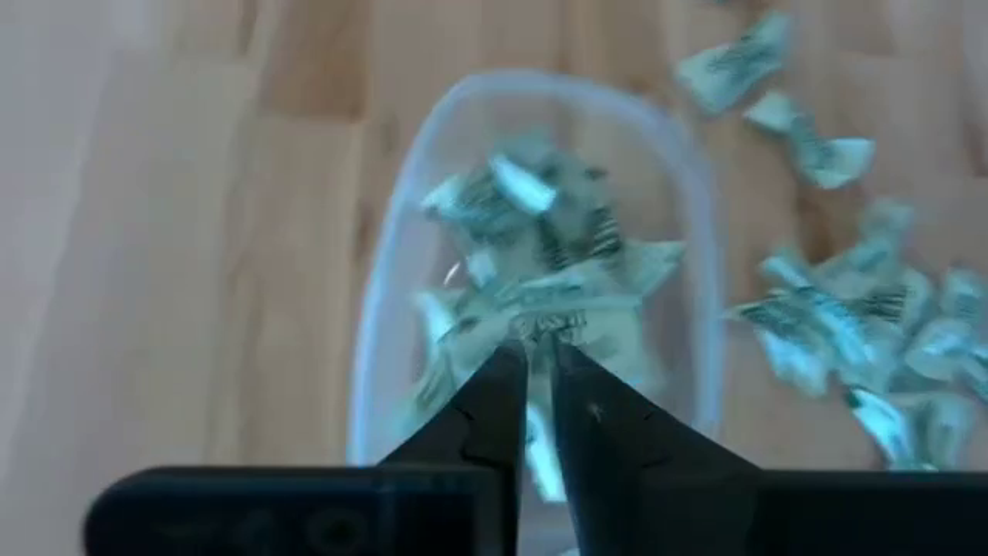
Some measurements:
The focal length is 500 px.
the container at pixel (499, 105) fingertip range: 13.2 centimetres
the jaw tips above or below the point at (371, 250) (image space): below
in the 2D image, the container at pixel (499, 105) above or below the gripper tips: above
